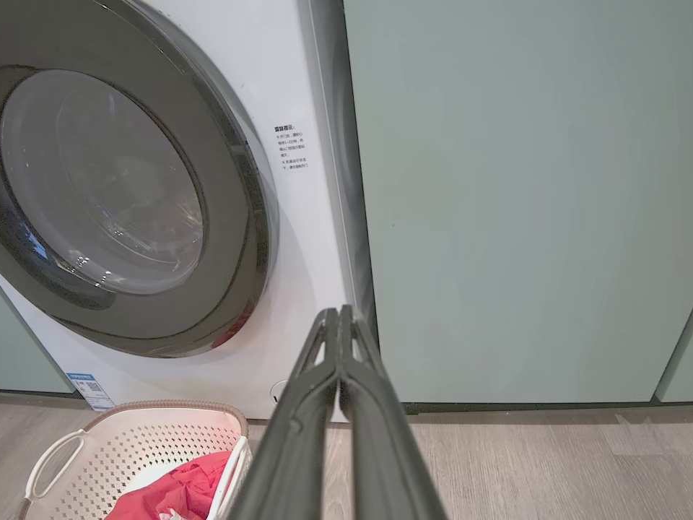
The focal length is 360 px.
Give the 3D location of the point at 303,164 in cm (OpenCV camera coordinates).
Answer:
(-4.9, -10.8, 40.2)

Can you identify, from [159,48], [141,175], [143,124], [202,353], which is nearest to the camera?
[159,48]

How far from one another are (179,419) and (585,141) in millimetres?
694

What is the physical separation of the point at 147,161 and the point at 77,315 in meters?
0.29

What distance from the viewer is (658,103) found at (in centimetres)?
34.4

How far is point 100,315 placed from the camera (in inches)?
20.83

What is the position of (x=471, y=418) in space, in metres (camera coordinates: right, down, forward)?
(0.229, 0.294, 0.654)

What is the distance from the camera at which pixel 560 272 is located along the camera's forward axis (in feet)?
1.47

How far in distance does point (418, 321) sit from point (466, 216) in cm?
16.9

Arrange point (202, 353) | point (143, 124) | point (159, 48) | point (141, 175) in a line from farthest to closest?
point (202, 353), point (141, 175), point (143, 124), point (159, 48)

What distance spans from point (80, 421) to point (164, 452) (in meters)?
0.33

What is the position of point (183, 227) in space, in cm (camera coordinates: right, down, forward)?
(-22.7, -4.4, 48.5)

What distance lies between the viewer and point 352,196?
441mm

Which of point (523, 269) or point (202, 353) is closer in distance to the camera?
point (523, 269)

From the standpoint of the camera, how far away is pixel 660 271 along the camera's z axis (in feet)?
1.43

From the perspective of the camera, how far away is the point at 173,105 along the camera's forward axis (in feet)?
1.16

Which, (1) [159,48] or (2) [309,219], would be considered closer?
(1) [159,48]

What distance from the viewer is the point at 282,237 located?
45.4 cm

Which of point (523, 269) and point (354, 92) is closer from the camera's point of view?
point (354, 92)

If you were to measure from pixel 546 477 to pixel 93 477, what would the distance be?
2.385 feet

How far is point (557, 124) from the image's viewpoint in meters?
0.36

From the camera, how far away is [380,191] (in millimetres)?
414

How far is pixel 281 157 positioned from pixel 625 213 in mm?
396
